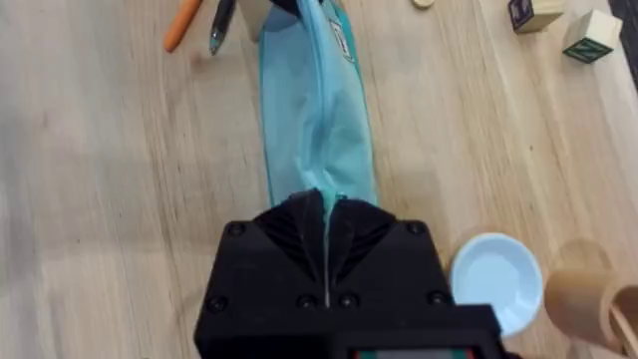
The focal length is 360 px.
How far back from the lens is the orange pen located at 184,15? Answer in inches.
12.2 in
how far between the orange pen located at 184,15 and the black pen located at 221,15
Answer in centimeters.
3.1 cm
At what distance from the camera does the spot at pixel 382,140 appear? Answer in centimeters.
31.9 cm
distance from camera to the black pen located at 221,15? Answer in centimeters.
31.2 cm
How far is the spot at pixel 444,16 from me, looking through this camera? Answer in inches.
13.4 in
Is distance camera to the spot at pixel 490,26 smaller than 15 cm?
No
